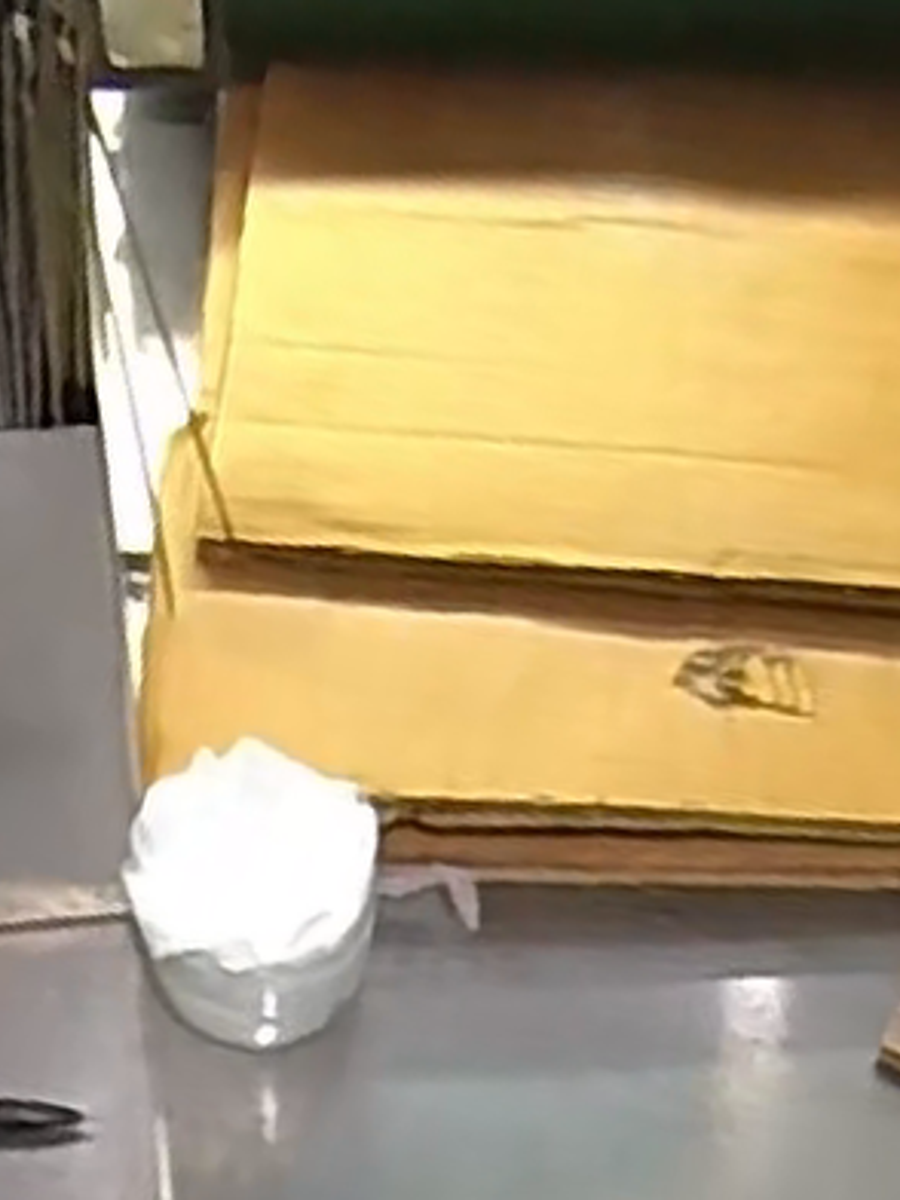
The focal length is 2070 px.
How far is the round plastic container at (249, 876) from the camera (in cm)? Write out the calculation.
Edges: (249, 737), (249, 1049)
True span ≈ 8.8 cm
Span in pixels = 1049 - 737 = 312 px
Depth = focal length * true span / span in pixels = 2070 * 8.8 / 312 = 58.4 cm
